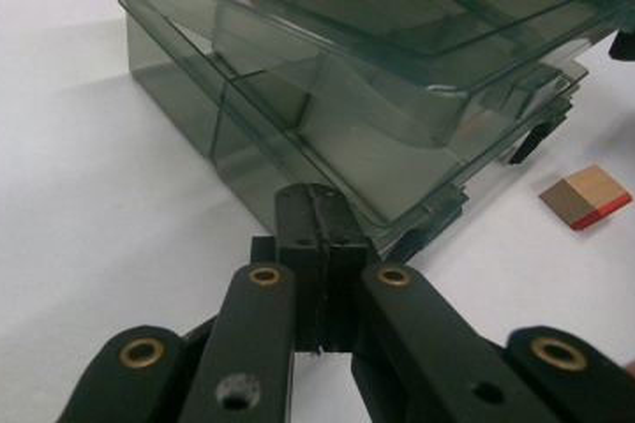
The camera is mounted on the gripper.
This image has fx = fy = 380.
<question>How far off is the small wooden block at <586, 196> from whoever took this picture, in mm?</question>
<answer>179 millimeters</answer>
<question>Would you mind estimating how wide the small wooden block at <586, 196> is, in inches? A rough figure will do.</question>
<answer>1 inch</answer>
